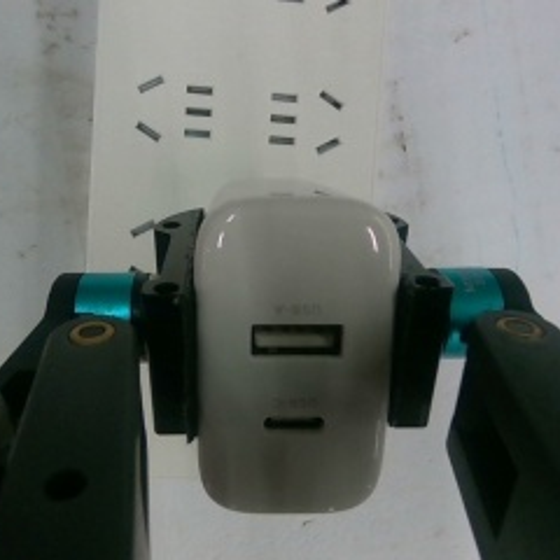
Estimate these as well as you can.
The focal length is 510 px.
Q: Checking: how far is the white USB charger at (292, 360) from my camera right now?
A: 8.4 centimetres.
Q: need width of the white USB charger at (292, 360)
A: 3.2 centimetres.
